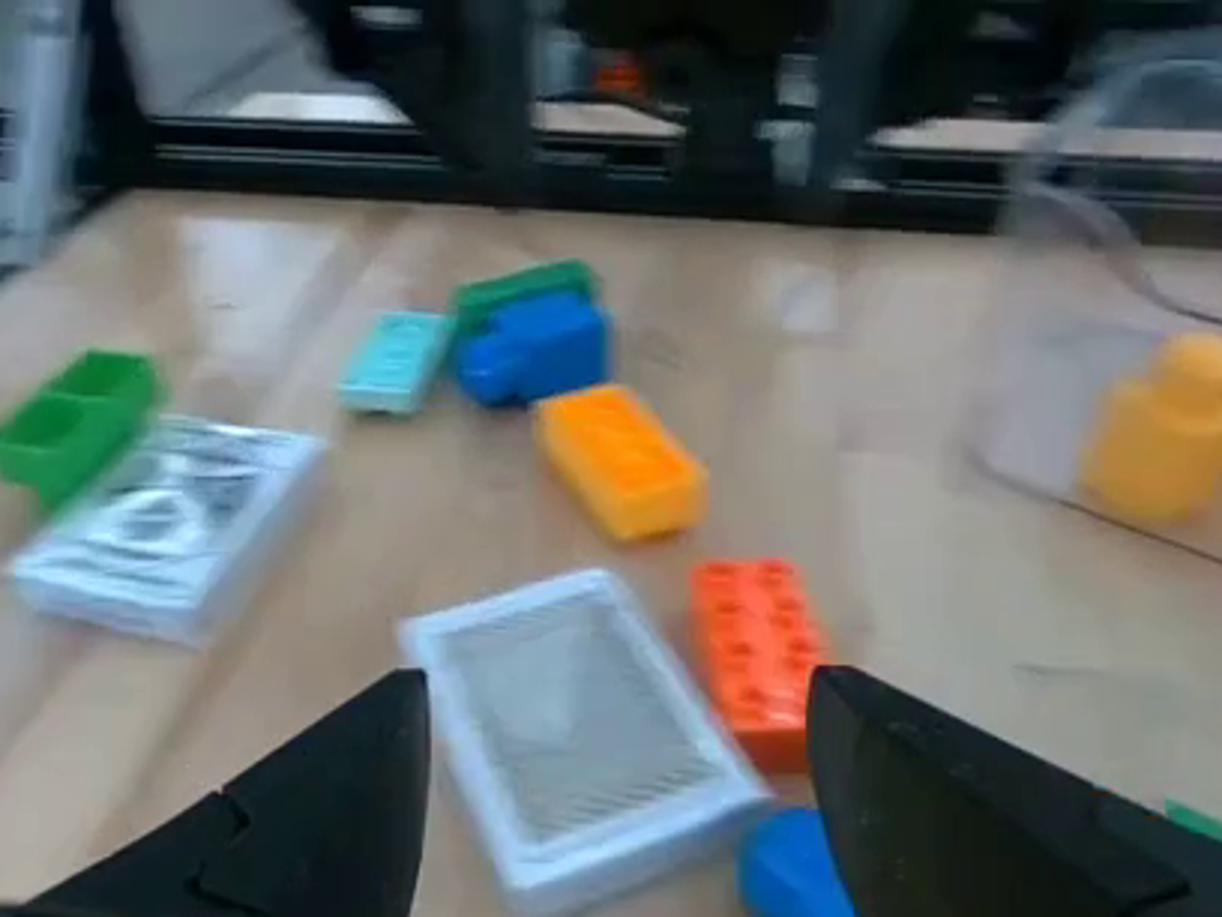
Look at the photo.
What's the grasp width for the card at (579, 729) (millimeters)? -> Approx. 68 mm
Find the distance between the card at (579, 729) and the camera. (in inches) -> Approx. 9.9 in
